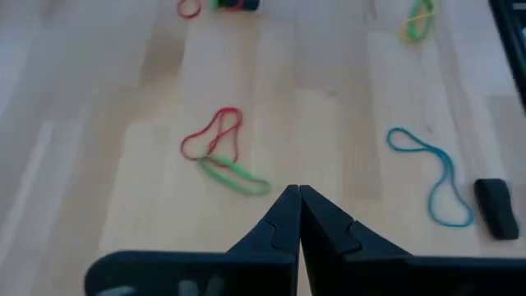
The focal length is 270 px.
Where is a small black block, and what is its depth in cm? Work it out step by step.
Pixel: (491, 192)
Opposite edges: (488, 179), (504, 239)
Size in pixels = √((504 - 488)² + (239 - 179)²) = 62 px
Actual size ≈ 5.9 cm
Depth = focal length × actual size / size in pixels = 270 × 5.9 / 62 = 25.7 cm
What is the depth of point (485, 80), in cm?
33.5
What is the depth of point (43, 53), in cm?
32.8
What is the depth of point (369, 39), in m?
0.351
